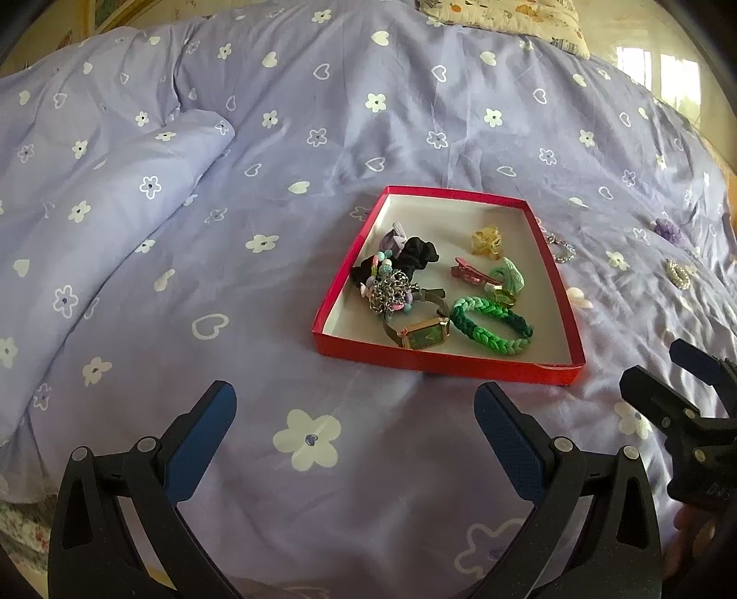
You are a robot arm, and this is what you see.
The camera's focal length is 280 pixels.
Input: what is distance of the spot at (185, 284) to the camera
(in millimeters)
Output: 295 millimeters
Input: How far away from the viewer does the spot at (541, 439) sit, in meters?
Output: 0.066 meters
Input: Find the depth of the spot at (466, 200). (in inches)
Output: 14.7 inches
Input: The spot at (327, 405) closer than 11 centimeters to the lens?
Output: No
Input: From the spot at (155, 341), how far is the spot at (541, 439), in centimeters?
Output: 30.5 centimeters
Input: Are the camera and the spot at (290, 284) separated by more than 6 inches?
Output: Yes
